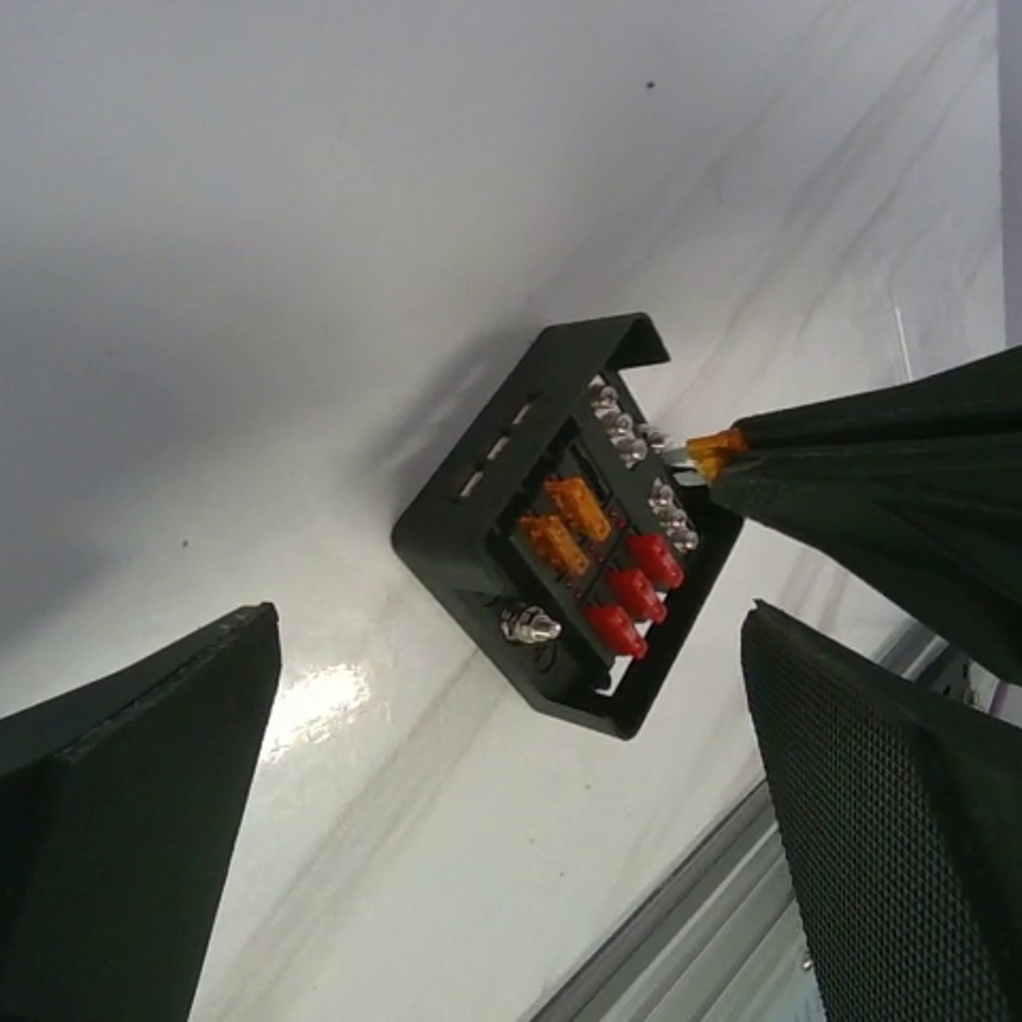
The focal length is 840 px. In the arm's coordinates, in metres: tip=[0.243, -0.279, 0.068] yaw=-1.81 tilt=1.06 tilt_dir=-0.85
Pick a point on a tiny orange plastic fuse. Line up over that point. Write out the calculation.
Tiny orange plastic fuse: at (573, 495)
Going straight down, the gripper lands at: (300, 579)
Offset right in the image ≈ 0.057 m
Offset up in the image ≈ 0.018 m
Image right, in the arm's axes = (cos(yaw), sin(yaw)) = (cos(-1.81), sin(-1.81)) = (-0.237, -0.972)
Image up, in the arm's axes = (-sin(yaw), cos(yaw)) = (0.972, -0.237)
Move = offset right × image right + offset up × image up = 0.057 × (-0.237, -0.972) + 0.018 × (0.972, -0.237) = (0.004, -0.060) m
New position = tip + move = (0.243, -0.279) + (0.004, -0.060) = (0.247, -0.339) m
Distance to move = √(0.004² + (-0.060)²) = 0.060 m
Lined up to begin with (within 0.02 m)? 0.060 ≥ 0.02, so no
